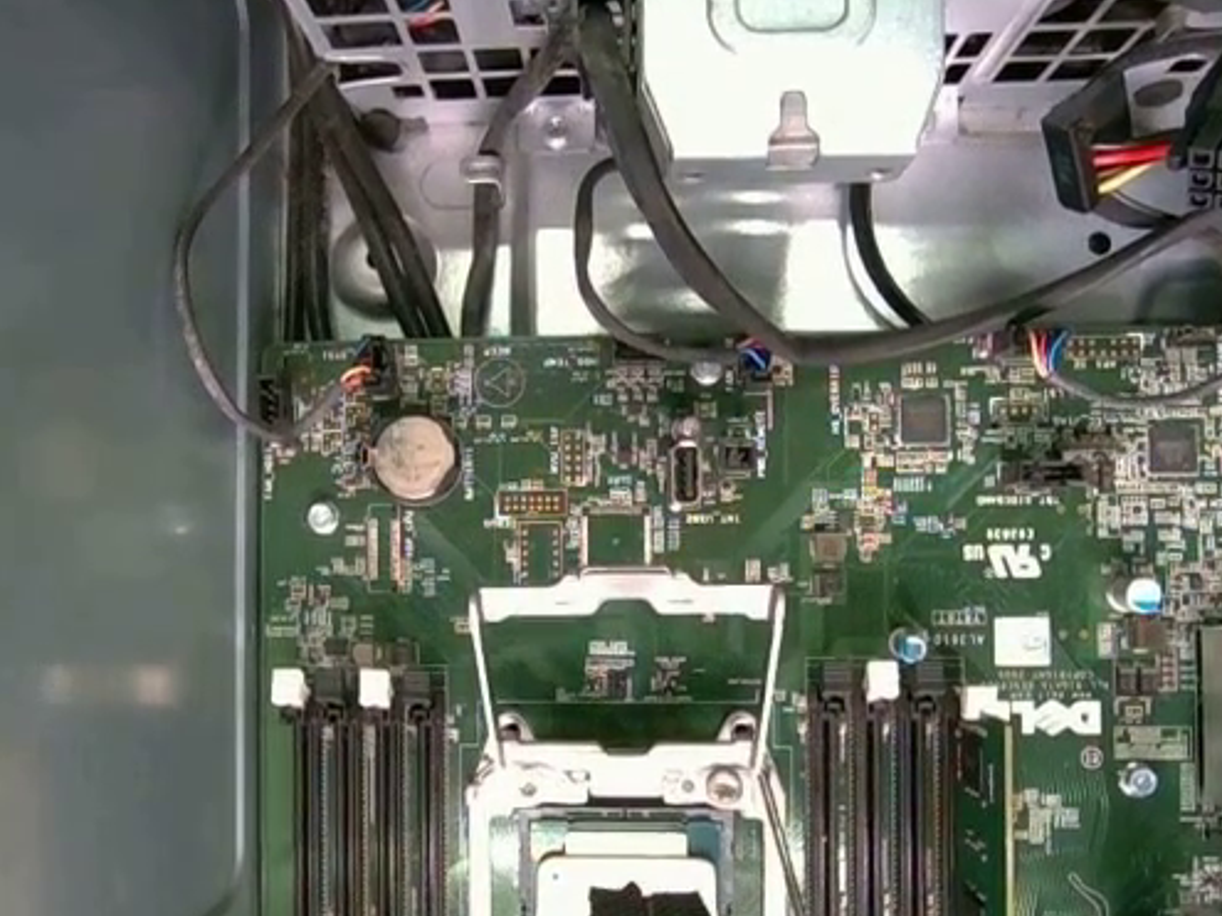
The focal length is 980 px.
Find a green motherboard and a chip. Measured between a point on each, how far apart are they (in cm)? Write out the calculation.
Green motherboard: at (954, 576), depth ~ 23.2 cm
Chip: at (922, 413), depth ~ 23.4 cm
Offset in the image plane ~ 4.0 cm
Depth offset = 23.4 - 23.2 = 0.2 cm
Distance = sqrt(offset in the image plane**2 + depth offset**2) = sqrt(4.0**2 + 0.2**2) = 4.0 cm
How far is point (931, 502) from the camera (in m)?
0.233
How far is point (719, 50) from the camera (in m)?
0.156
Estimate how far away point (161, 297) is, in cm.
19.8
